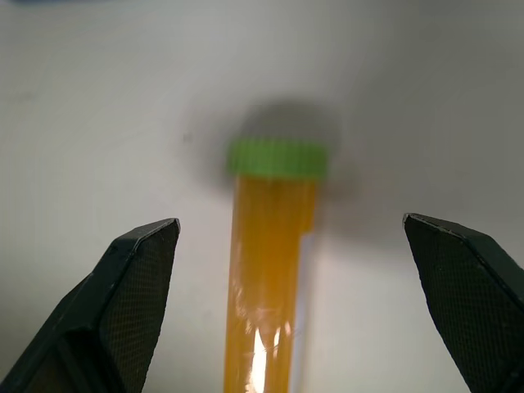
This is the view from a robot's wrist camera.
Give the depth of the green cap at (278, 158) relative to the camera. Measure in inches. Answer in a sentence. The depth of the green cap at (278, 158) is 4.1 inches.
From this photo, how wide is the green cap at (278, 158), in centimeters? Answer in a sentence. Measured across, the green cap at (278, 158) comes to 1.3 centimeters.
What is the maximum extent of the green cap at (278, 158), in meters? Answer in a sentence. The true length of the green cap at (278, 158), not its pixel size, is 0.040 meters.
